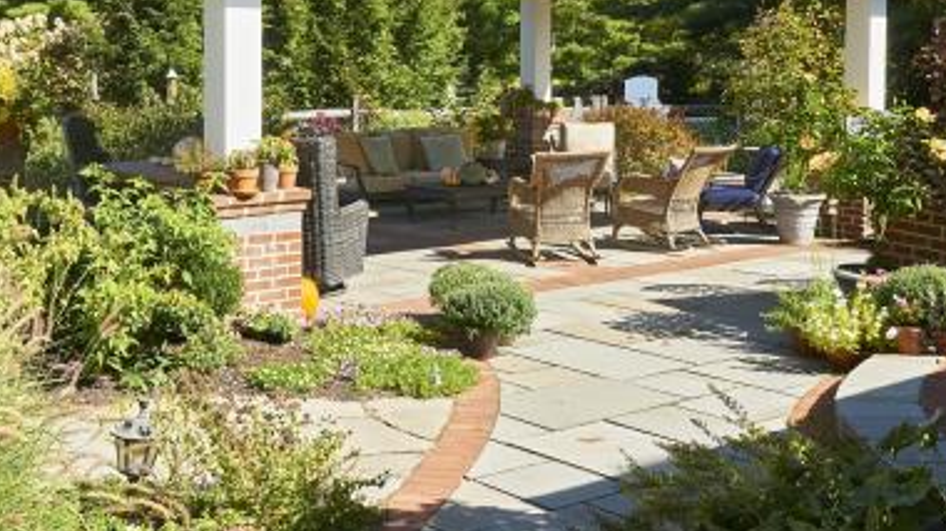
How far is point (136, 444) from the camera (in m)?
4.527
